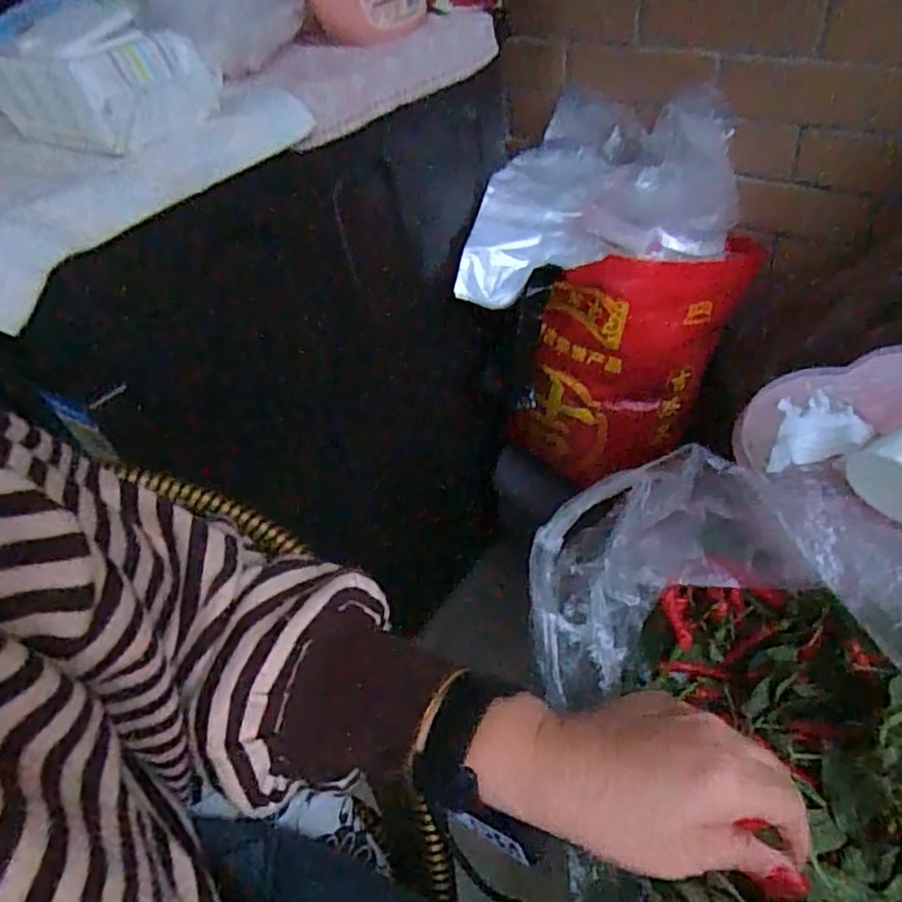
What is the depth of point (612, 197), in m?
0.70
